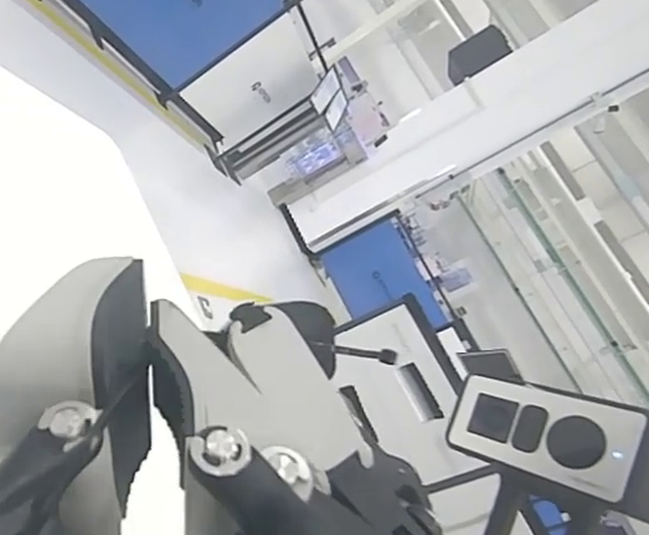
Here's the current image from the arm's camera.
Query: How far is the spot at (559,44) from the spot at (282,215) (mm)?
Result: 1833 mm or so.
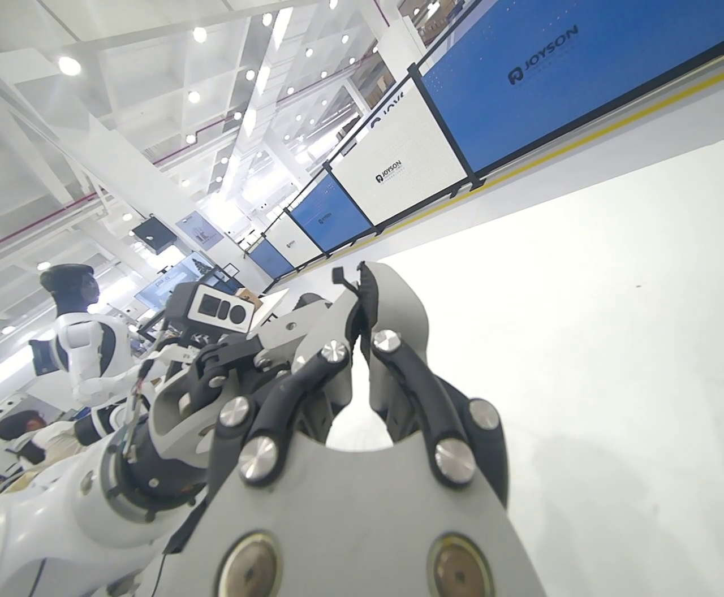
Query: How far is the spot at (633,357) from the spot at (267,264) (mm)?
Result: 4940 mm or so.
